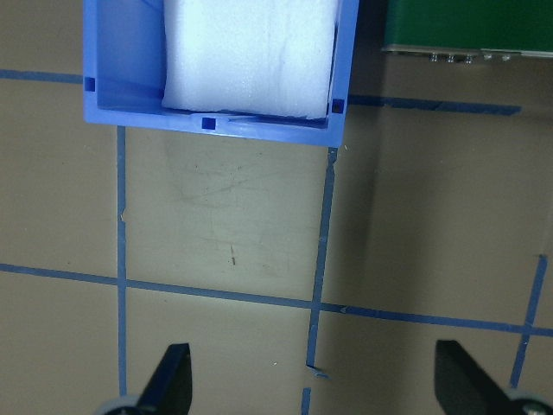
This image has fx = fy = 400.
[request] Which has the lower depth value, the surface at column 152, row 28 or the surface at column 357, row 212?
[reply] The surface at column 152, row 28.
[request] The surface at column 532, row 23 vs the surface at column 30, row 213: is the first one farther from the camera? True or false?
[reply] False.
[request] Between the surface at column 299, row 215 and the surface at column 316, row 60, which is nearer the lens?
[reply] The surface at column 316, row 60.
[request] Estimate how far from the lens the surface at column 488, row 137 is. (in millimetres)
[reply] 410 mm.
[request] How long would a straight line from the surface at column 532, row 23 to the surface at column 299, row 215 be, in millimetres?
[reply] 275 mm.
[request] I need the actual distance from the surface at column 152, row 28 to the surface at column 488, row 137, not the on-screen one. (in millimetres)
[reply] 352 mm.
